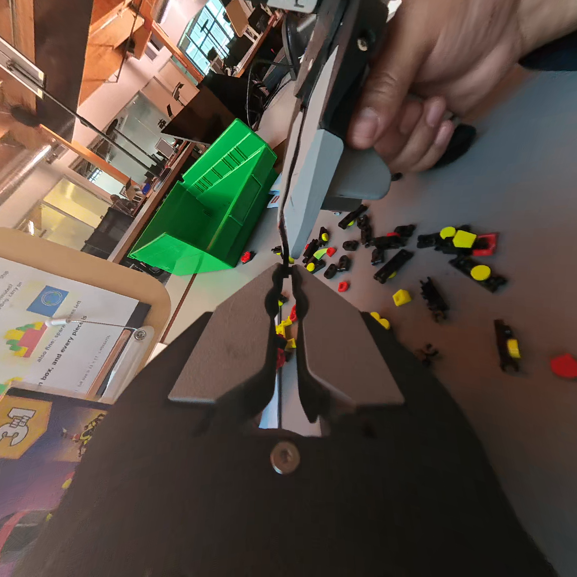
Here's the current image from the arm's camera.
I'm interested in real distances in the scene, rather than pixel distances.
Prompt: How far is the spot at pixel (302, 404) to the spot at pixel (516, 197)?
Response: About 180 mm

Prompt: When you look at this picture and think about how far things are from the camera, which would you say is nearer, the spot at pixel (302, 404) or the spot at pixel (476, 351)?
Response: The spot at pixel (476, 351)

Prompt: The spot at pixel (63, 443) vs the spot at pixel (516, 197): how much deeper into the scene is the first?
Response: About 33 mm

Prompt: Given 90 mm, is the spot at pixel (458, 132) nearer the camera than that? Reply YES or NO.
Response: NO

Prompt: Estimate the true distance between the spot at pixel (458, 132) and the spot at pixel (476, 351).
Response: About 147 mm

